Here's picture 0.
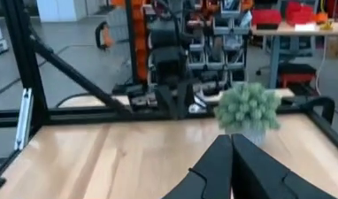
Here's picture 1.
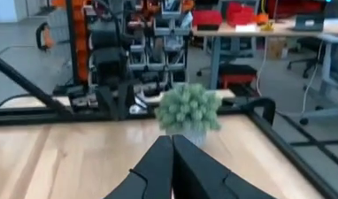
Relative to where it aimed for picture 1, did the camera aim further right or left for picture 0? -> left
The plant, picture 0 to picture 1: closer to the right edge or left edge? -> left edge
